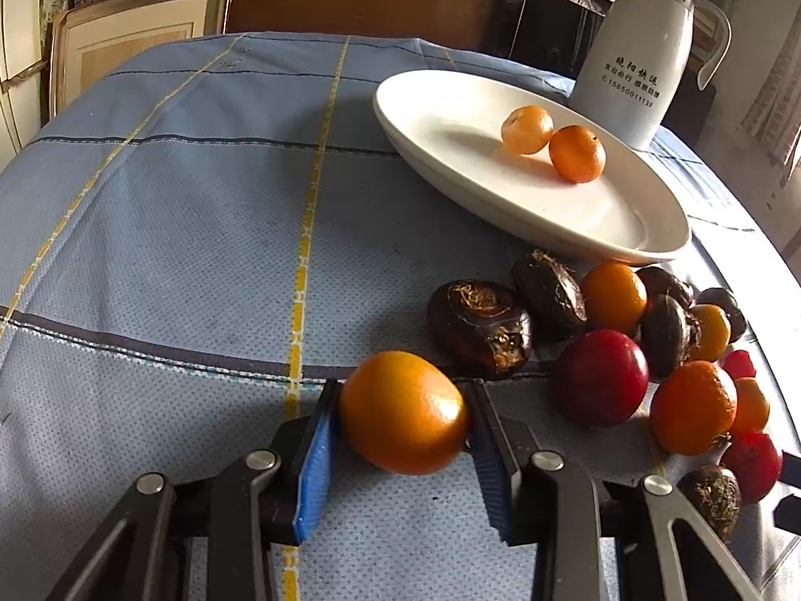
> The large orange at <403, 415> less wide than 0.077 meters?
Yes.
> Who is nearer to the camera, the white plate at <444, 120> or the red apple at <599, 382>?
The red apple.
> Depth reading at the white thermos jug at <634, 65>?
0.344 meters.
